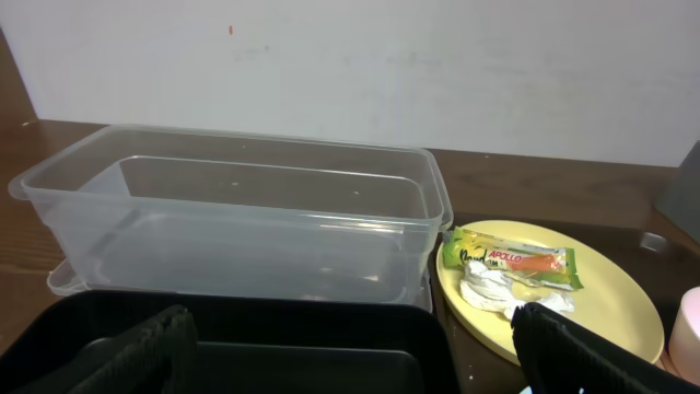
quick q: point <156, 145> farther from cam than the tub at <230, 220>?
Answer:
yes
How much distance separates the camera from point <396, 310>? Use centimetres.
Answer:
About 25.9 cm from the camera.
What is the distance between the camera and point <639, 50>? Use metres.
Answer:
Maybe 0.519 m.
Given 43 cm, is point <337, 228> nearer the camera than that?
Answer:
yes
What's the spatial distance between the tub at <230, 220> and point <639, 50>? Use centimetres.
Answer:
Estimated: 62.1 cm.
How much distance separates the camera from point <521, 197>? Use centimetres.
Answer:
49.0 cm from the camera.
